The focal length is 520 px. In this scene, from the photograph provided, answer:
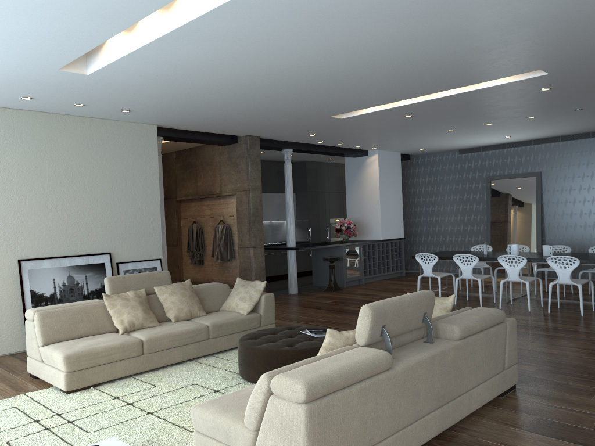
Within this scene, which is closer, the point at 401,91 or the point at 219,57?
the point at 219,57

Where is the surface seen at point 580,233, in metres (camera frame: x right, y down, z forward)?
(5.79, 0.22, 10.55)

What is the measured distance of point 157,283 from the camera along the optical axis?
6.00m

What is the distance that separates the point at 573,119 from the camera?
8.79m

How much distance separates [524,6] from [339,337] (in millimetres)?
2786

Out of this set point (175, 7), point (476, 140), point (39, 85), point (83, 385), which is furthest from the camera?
point (476, 140)

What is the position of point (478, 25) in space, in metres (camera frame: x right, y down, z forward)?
(1.47, -1.60, 4.18)

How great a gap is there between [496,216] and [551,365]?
723cm

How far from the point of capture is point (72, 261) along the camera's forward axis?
6.76 m

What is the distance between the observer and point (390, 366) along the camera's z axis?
299 cm

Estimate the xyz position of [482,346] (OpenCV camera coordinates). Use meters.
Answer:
(1.38, 0.92, 3.83)

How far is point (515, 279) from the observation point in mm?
7669

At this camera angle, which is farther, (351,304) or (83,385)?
(351,304)

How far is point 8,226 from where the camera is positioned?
626 centimetres

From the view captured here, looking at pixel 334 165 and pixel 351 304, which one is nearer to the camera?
pixel 351 304

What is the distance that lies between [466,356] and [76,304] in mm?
3926

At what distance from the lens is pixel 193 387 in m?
4.62

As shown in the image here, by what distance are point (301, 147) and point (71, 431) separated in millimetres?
7524

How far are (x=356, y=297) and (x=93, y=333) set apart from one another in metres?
5.36

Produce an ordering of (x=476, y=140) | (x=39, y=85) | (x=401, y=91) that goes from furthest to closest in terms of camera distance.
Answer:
(x=476, y=140)
(x=401, y=91)
(x=39, y=85)

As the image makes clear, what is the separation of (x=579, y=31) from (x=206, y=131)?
18.5ft

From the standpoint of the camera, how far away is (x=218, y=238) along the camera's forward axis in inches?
380

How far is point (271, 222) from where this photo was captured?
13.5 metres
